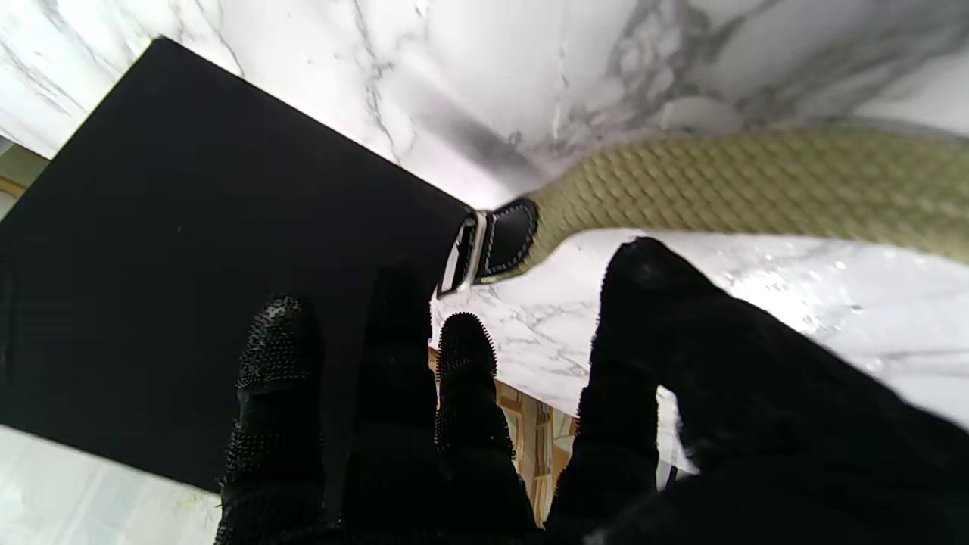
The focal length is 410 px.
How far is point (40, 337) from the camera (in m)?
0.130
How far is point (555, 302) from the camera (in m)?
0.276
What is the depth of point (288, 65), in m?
0.153
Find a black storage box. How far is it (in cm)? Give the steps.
Position in the image: (190, 250)
Edges: (120, 462), (293, 109)
Apparent size = sqrt((293 - 120)**2 + (462 - 109)**2) = 393 px
Actual size ~ 14.3 cm
Distance = focal length * actual size / apparent size = 410 * 14.3 / 393 = 14.9 cm
